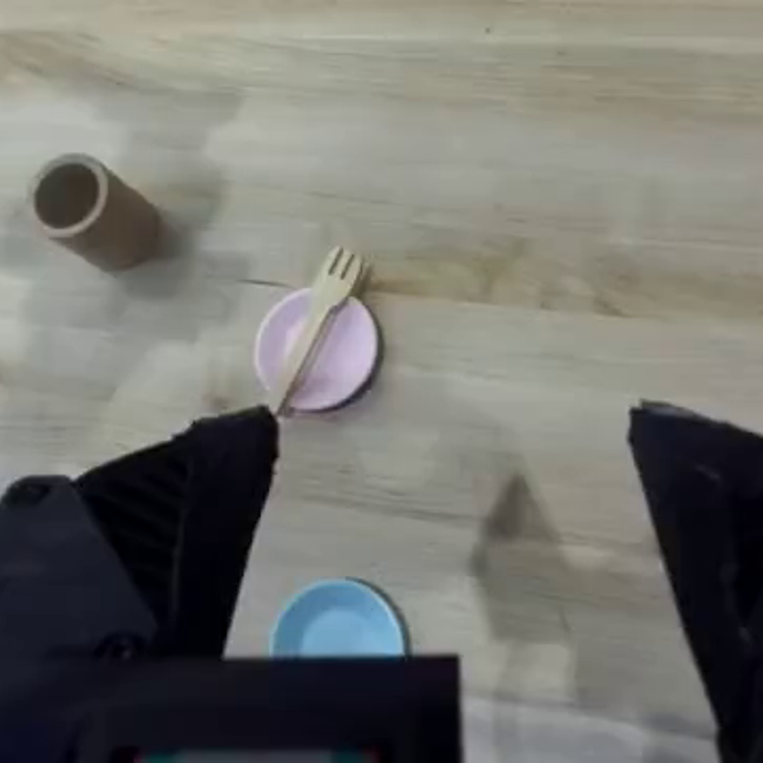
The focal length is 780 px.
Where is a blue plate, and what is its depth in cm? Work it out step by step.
Position in the image: (338, 622)
Edges: (278, 617), (399, 617)
Span in the image = 399 − 278 = 121 px
Physical span ≈ 7.1 cm
Distance = focal length × physical span ÷ span in the image = 780 × 7.1 ÷ 121 = 45.8 cm
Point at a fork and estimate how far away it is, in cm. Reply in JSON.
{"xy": [342, 272], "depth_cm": 49.4}
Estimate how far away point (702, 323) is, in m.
0.456
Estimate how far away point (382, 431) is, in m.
0.475
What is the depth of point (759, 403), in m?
0.441
